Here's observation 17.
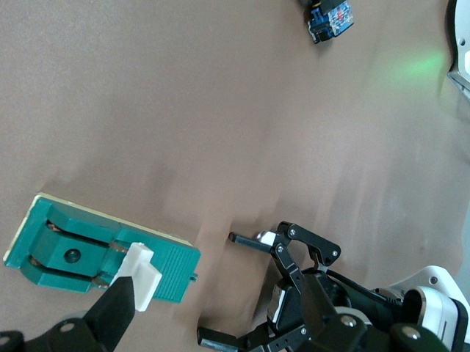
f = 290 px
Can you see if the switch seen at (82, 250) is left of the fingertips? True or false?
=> true
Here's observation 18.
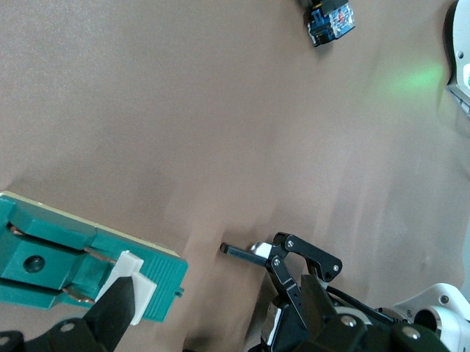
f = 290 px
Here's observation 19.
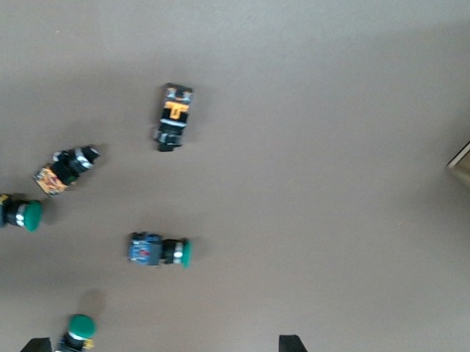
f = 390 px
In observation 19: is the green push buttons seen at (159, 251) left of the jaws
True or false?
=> true
